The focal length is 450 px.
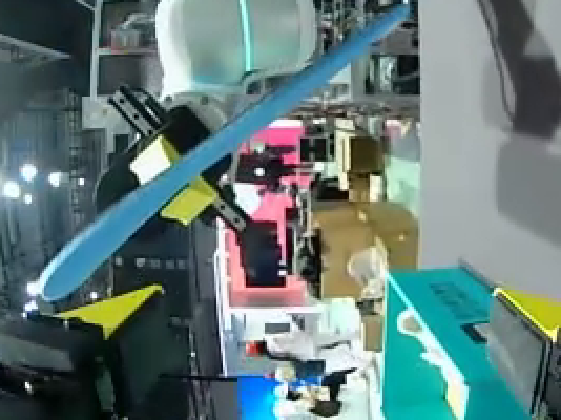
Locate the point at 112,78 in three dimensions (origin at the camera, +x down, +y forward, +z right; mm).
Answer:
(-692, 2292, -961)

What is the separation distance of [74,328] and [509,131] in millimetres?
605

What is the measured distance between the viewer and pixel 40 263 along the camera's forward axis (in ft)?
19.008

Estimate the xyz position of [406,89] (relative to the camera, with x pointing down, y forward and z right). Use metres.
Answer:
(-0.765, 2.680, 0.799)

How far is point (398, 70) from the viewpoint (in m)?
2.643

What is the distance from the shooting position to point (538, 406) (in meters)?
0.077

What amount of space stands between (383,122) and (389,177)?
21.81 inches

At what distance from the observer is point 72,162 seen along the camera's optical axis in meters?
6.393

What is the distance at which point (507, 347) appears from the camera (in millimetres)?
94

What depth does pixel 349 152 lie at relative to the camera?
14.236 feet

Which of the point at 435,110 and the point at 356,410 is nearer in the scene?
the point at 435,110

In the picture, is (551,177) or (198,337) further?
(198,337)

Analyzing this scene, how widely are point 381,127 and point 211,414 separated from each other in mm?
5704

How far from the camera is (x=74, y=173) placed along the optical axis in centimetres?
645.1

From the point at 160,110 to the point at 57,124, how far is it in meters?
6.542

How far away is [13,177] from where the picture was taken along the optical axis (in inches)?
203.50

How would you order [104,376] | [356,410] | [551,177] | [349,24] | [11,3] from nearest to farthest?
[104,376] < [551,177] < [349,24] < [11,3] < [356,410]

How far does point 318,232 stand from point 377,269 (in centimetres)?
54.6

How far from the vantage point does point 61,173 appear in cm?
612.1

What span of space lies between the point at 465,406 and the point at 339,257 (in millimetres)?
2962

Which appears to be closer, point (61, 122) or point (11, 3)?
point (11, 3)

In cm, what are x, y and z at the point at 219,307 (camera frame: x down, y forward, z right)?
(157.6, 700.9, -99.7)

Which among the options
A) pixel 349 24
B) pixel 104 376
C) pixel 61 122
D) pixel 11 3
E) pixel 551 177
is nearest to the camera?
pixel 104 376
